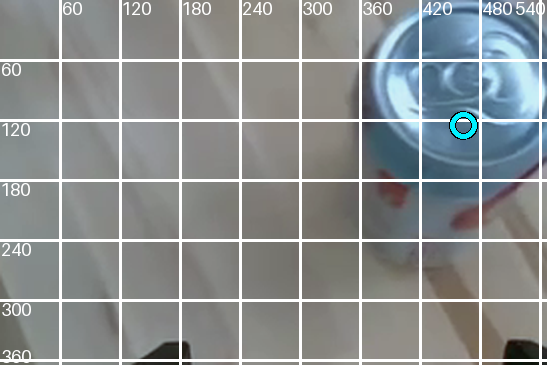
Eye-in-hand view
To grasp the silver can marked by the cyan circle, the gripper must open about 2.7 inches.
